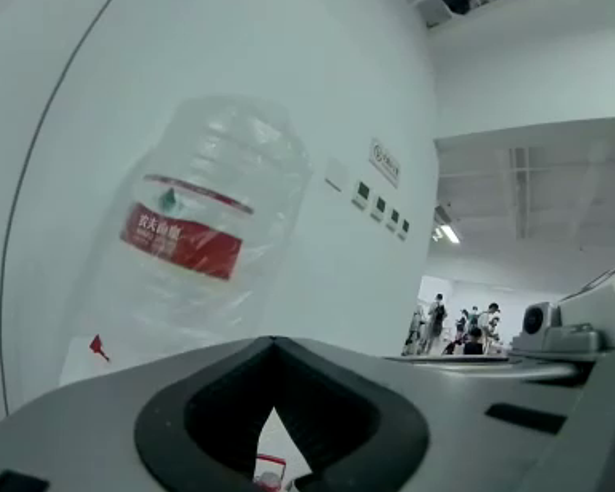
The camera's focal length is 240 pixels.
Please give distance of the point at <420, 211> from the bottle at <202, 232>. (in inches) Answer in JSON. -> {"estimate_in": 49.7}
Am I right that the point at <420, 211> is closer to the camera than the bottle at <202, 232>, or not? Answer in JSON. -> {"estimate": false}
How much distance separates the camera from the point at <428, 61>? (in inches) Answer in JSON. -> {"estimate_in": 55.7}
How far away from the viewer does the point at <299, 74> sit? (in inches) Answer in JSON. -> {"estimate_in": 24.4}
